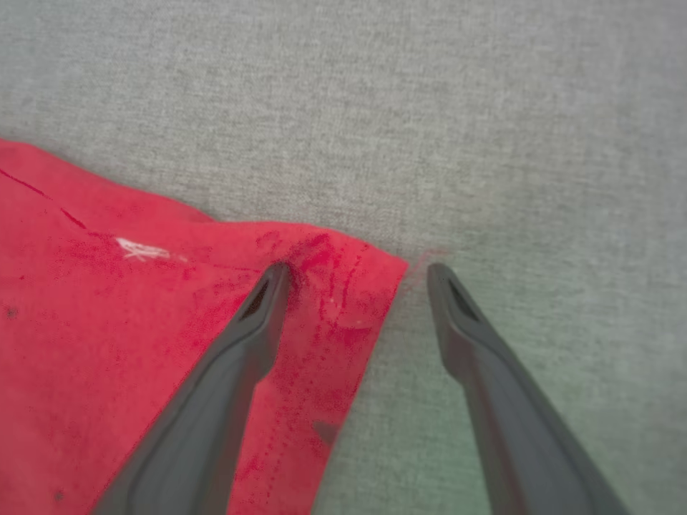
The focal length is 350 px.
> How far into the scene is pixel column 346, row 151, counting from the camera?
~11.7 cm
> What depth would a depth sensor at the camera report for the garment at column 76, row 322?
~11.7 cm
> Need to know if pixel column 546, row 408 is further from the camera than pixel column 16, row 376. Reply YES or NO.
NO
> Distance, the garment at column 76, row 322 to pixel column 338, row 335?
~8.8 cm
> Work out how far pixel column 587, row 169 is from the camera's viewpoint.
~10.7 cm
